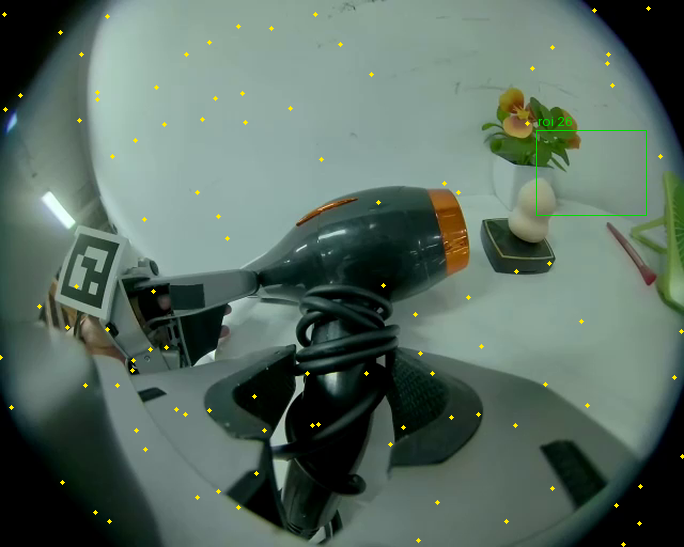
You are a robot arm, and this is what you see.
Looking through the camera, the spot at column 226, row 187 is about thirty centimetres away.
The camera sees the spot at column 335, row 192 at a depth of twenty-six centimetres.
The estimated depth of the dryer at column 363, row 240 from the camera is ten centimetres.
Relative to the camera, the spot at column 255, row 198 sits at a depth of thirty-one centimetres.
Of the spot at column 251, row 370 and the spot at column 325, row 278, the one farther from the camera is the spot at column 325, row 278.
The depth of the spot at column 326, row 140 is twenty centimetres.
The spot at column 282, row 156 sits twenty-three centimetres from the camera.
